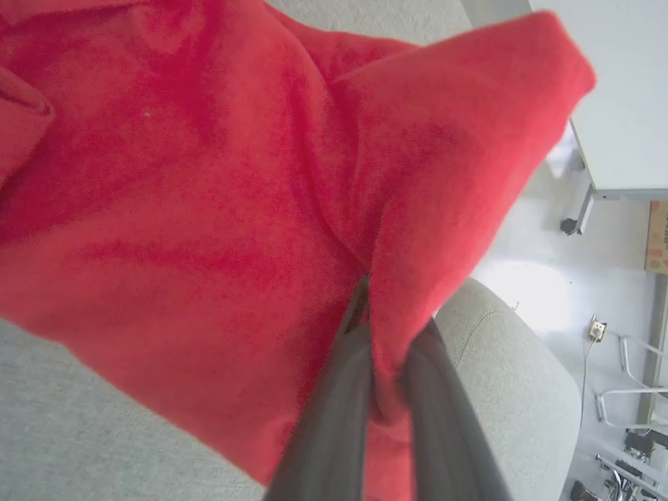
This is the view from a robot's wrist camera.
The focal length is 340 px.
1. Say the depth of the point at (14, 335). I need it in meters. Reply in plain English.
I'd estimate 0.140 meters.
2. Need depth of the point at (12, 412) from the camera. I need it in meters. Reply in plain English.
0.145 meters, roughly.
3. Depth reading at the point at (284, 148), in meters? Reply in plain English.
0.116 meters, roughly.
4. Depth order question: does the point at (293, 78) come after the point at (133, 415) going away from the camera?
nope
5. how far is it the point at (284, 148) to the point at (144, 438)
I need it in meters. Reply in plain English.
Around 0.157 meters.
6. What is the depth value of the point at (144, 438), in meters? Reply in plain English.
Around 0.174 meters.
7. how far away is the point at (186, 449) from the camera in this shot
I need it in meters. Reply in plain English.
I'd say 0.189 meters.
